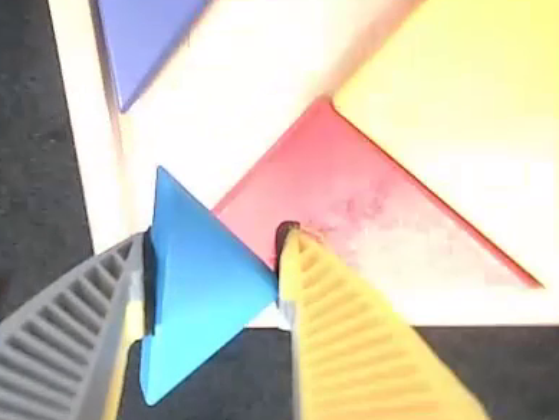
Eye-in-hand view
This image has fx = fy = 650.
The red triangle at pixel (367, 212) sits 6.7 inches from the camera.
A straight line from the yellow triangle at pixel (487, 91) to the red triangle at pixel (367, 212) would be 1.6 inches long.
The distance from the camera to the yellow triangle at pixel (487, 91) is 6.2 inches.
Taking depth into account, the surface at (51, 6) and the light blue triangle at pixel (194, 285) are 3.2 inches apart.
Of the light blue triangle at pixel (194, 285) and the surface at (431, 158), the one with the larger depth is the surface at (431, 158).
